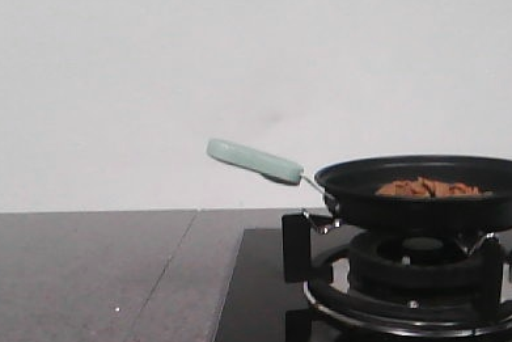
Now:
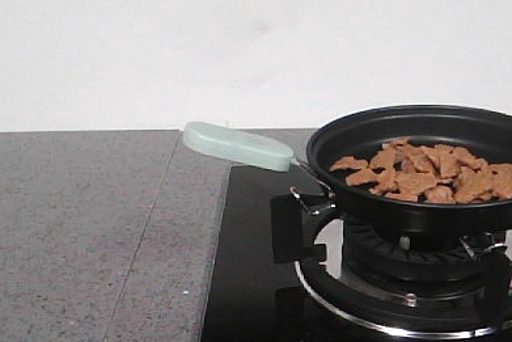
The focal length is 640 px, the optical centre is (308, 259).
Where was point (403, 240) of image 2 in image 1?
[405, 259]
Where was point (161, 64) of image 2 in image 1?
[183, 149]
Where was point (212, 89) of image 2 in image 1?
[228, 172]
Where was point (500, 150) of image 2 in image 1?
[491, 185]
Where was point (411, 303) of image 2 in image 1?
[414, 305]
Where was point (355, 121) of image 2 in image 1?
[359, 166]
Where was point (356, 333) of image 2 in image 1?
[362, 332]
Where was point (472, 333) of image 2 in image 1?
[471, 332]
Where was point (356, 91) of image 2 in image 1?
hidden
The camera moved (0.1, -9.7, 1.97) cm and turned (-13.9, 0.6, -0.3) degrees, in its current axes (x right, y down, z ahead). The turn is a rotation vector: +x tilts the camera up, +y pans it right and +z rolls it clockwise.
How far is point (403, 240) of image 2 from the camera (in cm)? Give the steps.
Same point in image 1: (405, 259)
Lens distortion: small
Without the rotation = (405, 259) rotated by (13.9, -0.6, 0.3) degrees = (401, 101)
Parallax in y = 101 - 240 = -139 px
Pixels from centre = 101 - 259 = -158 px
Depth = (focal length × move down - pixels from centre × move ahead) / parallax = (640 × (-9.7) - (-158) × 1.97) / (-139) = (-6208 - (-311.26)) / (-139) = -5896.74 / (-139) = 42.4 cm
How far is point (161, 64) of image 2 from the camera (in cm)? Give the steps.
Same point in image 1: (183, 149)
Lens distortion: small
Without the rotation = (183, 149) rotated by (13.9, -0.6, 0.3) degrees = (167, -23)
Parallax in y = -23 - 64 = -87 px
Pixels from centre = -23 - 259 = -282 px
Depth = (focal length × move down - pixels from centre × move ahead) / parallax = (640 × (-9.7) - (-282) × 1.97) / (-87) = (-6208 - (-555.54)) / (-87) = -5652.46 / (-87) = 65.0 cm
